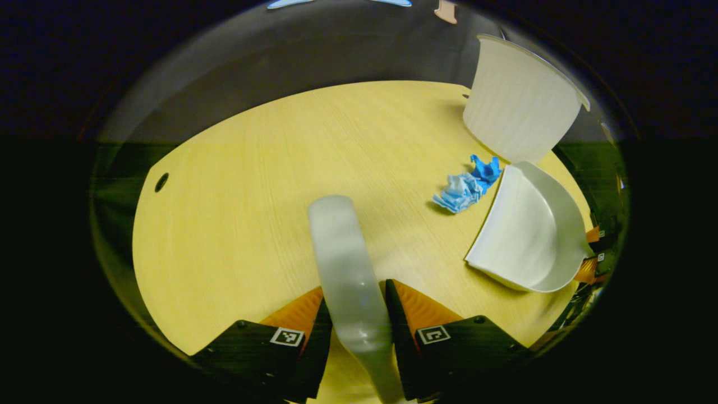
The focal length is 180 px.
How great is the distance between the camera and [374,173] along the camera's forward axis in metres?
0.221

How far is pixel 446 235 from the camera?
0.180 meters

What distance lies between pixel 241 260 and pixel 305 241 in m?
0.081

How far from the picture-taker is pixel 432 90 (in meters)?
0.412

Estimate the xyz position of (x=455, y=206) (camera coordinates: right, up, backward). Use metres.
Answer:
(0.113, -0.003, -0.186)

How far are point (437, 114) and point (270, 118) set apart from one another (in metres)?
0.360

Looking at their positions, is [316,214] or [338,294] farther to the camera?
[316,214]

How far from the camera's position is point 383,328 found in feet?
0.275

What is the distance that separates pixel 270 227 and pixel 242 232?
0.039m

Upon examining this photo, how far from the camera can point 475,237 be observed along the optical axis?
17.9cm

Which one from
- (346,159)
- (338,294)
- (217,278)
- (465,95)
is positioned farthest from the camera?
(465,95)

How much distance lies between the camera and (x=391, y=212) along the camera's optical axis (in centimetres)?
19.3

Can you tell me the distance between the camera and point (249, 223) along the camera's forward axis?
0.179 metres

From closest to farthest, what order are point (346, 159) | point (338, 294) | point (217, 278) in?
point (338, 294) → point (217, 278) → point (346, 159)

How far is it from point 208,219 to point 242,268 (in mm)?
100

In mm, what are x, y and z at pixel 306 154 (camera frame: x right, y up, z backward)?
(-75, 81, -238)

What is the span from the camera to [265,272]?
0.151 metres

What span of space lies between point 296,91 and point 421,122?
13.08 inches

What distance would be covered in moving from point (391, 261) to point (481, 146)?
301mm

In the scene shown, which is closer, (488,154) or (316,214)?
(316,214)

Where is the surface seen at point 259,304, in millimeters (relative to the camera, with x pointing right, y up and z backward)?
(-100, -116, -131)

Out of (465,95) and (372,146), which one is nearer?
(372,146)

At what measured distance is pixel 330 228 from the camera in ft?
0.431
